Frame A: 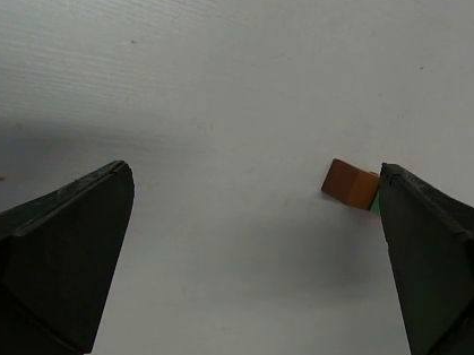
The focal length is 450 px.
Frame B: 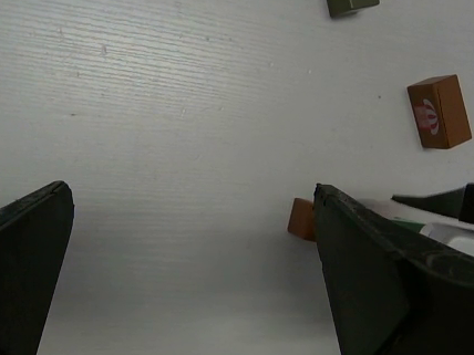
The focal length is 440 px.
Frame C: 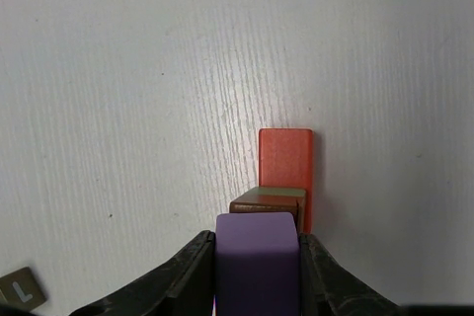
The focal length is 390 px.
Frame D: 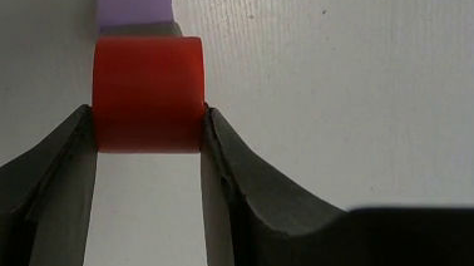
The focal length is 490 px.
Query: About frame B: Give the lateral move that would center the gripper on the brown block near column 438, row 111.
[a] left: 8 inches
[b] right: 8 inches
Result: b
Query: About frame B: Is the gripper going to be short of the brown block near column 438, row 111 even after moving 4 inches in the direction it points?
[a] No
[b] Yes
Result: b
